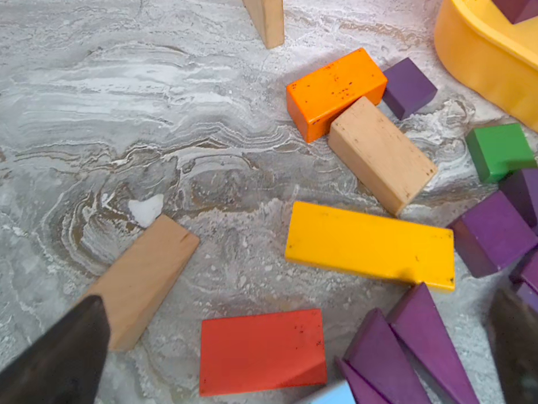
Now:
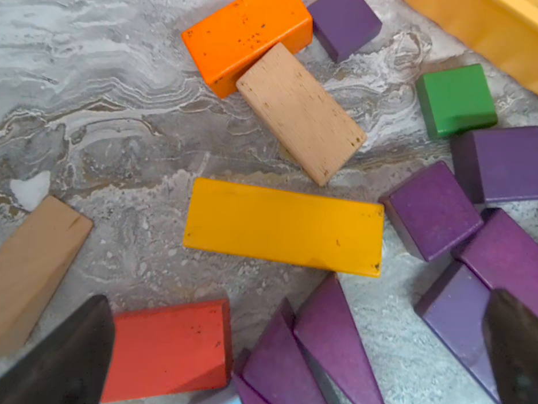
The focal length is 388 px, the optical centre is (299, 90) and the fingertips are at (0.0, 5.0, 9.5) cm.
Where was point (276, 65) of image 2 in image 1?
[362, 112]
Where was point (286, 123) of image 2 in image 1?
[373, 155]
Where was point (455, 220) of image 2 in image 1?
[516, 238]
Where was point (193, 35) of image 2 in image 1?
[297, 87]
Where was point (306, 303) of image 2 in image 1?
[393, 311]
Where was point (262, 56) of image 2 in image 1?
[351, 105]
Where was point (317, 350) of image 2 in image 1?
[413, 342]
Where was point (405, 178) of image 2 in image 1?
[465, 211]
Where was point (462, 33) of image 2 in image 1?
[500, 99]
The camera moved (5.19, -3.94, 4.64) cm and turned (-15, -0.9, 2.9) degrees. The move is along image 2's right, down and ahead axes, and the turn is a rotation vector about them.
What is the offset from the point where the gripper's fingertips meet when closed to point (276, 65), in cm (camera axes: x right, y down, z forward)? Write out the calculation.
In image 1: (362, 112)
Lens distortion: small
Without the rotation = (362, 112) rotated by (15, 0.9, -2.9) degrees = (368, 6)
Disparity in x = 368 - 276 = 92 px
Pixels from centre = 368 - 299 = 69 px
Depth = (focal length × move right - pixels from centre × move ahead) / disparity = (388 × 5.19 - 69 × 4.64) / 92 = (2013.72 - 320.16) / 92 = 1693.56 / 92 = 18.4 cm
Right of the camera = (x - centre x) × depth / focal length = (276 - 299) × 18.4 / 388 = -1.1 cm
Down from the camera = (y - centre y) × depth / focal length = (65 - 90) × 18.4 / 388 = -1.2 cm
From the fingertips = (right, down, depth) - fingertips = (-1.1, -1.2, 18.4) - (0.0, 5.0, 9.5) = (-1.1, -6.2, 8.9) cm
Would the fingertips close on that exact spot? no
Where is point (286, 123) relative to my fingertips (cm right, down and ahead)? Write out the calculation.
In image 1: (373, 155)
Lens distortion: small
Without the rotation = (373, 155) rotated by (15, 0.9, -2.9) degrees = (379, 49)
Disparity in x = 379 - 286 = 93 px
Pixels from centre = 379 - 299 = 80 px
Depth = (focal length × move right - pixels from centre × move ahead) / disparity = (388 × 5.19 - 80 × 4.64) / 93 = (2013.72 - 371.2) / 93 = 1642.52 / 93 = 17.7 cm
Right of the camera = (x - centre x) × depth / focal length = (286 - 299) × 17.7 / 388 = -0.6 cm
Down from the camera = (y - centre y) × depth / focal length = (123 - 90) × 17.7 / 388 = 1.5 cm
From the fingertips = (right, down, depth) - fingertips = (-0.6, 1.5, 17.7) - (0.0, 5.0, 9.5) = (-0.6, -3.5, 8.2) cm
Would the fingertips close on that exact spot? no
